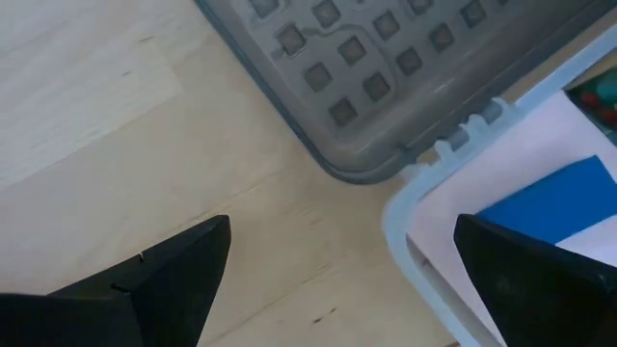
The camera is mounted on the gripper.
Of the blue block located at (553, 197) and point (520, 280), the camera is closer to point (520, 280).
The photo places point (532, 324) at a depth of 7.3 centimetres.
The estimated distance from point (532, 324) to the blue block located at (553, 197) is 5.9 centimetres.
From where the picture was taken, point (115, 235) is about 12.9 centimetres away.
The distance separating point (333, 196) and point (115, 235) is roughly 9.3 centimetres.
